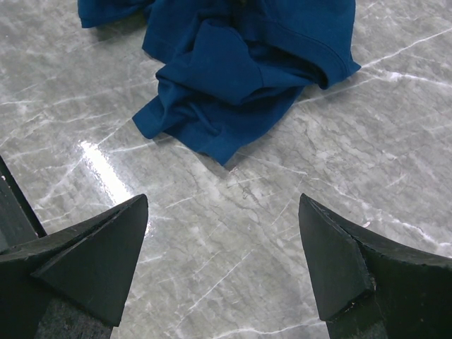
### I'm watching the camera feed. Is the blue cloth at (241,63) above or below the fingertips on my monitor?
Above.

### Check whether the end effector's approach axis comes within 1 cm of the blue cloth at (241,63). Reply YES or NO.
NO.

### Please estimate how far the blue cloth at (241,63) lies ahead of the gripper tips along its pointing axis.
~0.171 m.

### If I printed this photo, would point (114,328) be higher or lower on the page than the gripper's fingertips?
Lower.

